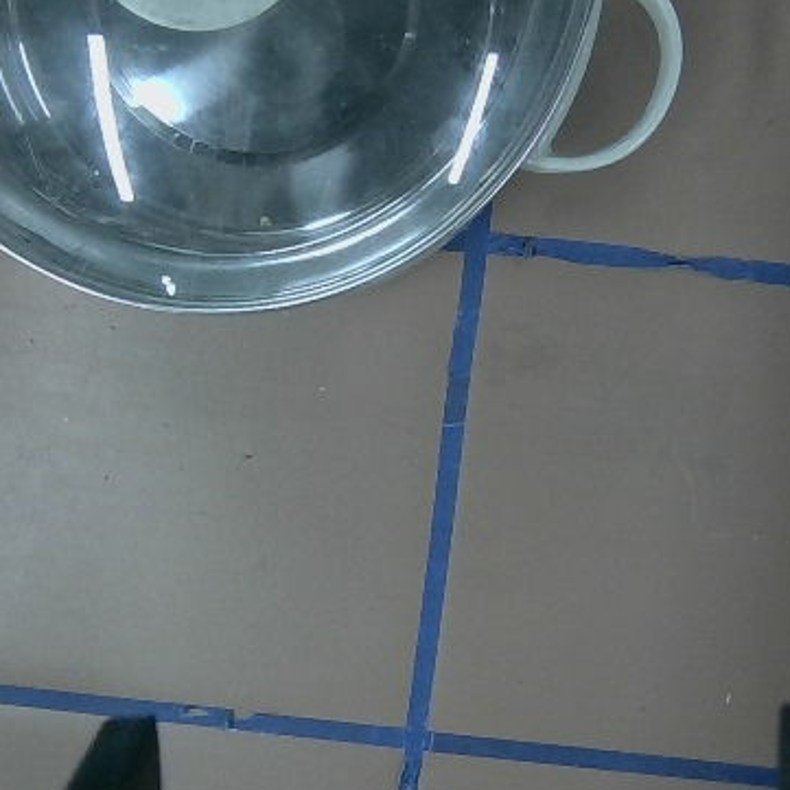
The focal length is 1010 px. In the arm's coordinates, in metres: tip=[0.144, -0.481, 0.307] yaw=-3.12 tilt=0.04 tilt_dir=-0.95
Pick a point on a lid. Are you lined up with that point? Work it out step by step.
Lid: pixel (211, 75)
Where the gripper would land: (430, 449)
Offset right in the image ≈ -0.089 m
Offset up in the image ≈ 0.162 m
Image right, in the arm's axes = (cos(yaw), sin(yaw)) = (cos(-3.12), sin(-3.12)) = (-1.000, -0.022)
Image up, in the arm's axes = (-sin(yaw), cos(yaw)) = (0.022, -1.000)
Move = offset right × image right + offset up × image up = -0.089 × (-1.000, -0.022) + 0.162 × (0.022, -1.000) = (0.093, -0.160) m
Goal = tip + move = (0.144, -0.481) + (0.093, -0.160) = (0.237, -0.641) m
Distance to move = √(0.093² + (-0.160)²) = 0.185 m
Lined up (within 0.02 m)? 0.185 ≥ 0.02, so no
